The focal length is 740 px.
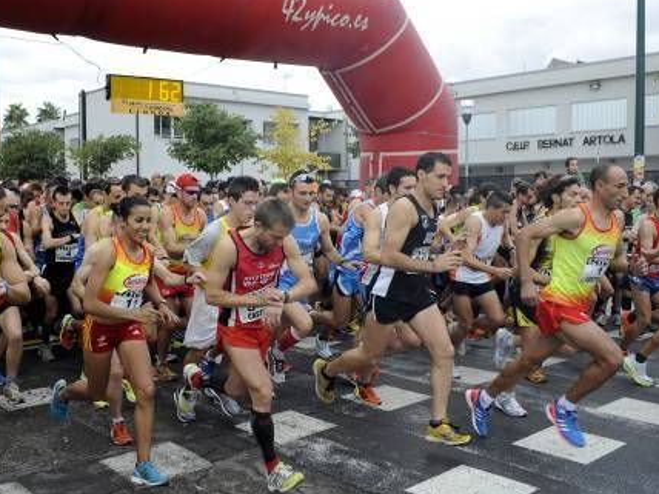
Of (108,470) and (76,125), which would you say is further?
(76,125)

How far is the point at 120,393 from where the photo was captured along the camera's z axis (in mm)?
5364

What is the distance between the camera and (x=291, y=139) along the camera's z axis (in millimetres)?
44181

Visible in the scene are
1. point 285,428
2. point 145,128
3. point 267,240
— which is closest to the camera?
point 267,240

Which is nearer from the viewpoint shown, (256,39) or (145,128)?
(256,39)

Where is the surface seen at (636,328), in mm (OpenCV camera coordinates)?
(3221, 859, 7927)

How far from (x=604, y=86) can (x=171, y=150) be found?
23233mm

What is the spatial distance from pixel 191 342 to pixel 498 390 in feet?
8.46

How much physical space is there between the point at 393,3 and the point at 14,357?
7.03 metres

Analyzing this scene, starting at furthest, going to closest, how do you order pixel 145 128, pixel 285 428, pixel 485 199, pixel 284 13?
pixel 145 128 → pixel 284 13 → pixel 485 199 → pixel 285 428

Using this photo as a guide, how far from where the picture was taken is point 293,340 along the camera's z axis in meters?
7.42

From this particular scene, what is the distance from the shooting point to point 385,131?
11308mm

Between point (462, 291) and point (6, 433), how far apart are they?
439cm

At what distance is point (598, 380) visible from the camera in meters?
5.18

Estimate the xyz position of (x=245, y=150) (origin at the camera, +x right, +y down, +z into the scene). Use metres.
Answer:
(-4.66, -5.37, 41.21)

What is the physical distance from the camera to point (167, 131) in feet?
146

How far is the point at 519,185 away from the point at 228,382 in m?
5.87

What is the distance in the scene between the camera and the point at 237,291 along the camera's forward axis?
4787 mm

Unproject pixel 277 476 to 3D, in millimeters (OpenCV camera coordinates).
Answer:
(-310, 1378, 4427)

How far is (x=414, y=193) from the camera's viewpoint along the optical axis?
18.4ft

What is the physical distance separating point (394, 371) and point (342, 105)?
5.11m

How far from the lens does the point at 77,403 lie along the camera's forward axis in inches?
248
